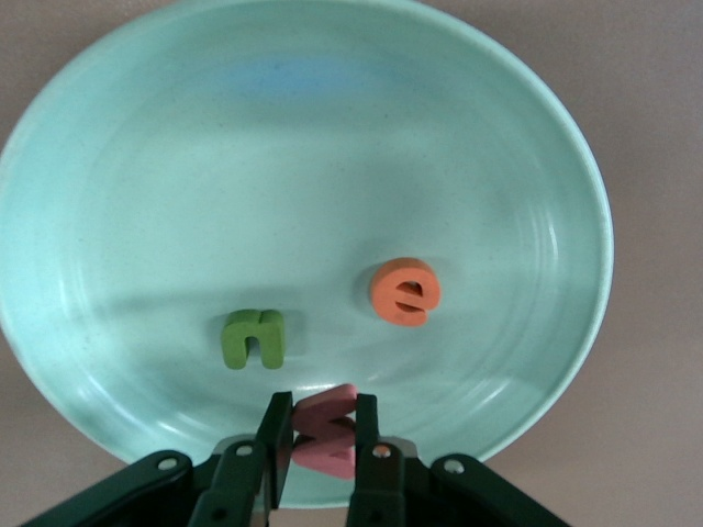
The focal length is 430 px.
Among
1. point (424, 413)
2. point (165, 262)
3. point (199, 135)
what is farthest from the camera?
point (424, 413)

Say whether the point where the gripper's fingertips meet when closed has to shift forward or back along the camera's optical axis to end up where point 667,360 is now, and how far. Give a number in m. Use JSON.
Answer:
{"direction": "forward", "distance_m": 0.029}

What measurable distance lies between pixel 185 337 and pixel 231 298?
0.088 ft

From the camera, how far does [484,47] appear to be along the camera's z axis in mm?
102

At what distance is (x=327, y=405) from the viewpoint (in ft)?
0.50

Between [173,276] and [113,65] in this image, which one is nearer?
[113,65]

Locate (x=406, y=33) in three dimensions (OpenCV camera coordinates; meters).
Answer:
(0.013, -0.058, 0.106)

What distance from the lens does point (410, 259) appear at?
156 mm

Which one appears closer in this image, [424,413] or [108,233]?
[108,233]

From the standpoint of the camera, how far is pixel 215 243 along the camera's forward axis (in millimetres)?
149

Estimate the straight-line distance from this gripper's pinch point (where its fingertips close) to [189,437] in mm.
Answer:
64

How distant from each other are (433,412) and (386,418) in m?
0.02

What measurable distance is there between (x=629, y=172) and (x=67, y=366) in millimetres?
210

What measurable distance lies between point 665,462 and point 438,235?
19.8cm

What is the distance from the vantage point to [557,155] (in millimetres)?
122

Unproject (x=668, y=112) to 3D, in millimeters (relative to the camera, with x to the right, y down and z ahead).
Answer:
(103, -50, 138)

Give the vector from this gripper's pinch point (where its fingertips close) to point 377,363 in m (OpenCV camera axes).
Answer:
(0.021, -0.018, 0.016)

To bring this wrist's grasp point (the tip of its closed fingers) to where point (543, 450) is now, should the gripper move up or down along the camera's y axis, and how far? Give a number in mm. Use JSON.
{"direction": "down", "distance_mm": 37}

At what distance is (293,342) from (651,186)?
14.6cm

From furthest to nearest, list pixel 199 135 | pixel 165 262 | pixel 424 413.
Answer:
pixel 424 413 > pixel 165 262 > pixel 199 135

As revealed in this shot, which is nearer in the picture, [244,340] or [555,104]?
[555,104]

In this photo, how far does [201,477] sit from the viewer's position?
11.4 cm

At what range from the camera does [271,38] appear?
11.2 cm

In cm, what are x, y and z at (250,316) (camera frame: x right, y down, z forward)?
(-3.9, 1.9, 16.1)

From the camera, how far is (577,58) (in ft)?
0.42

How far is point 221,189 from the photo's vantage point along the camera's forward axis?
5.51 inches

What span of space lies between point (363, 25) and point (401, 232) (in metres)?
0.07
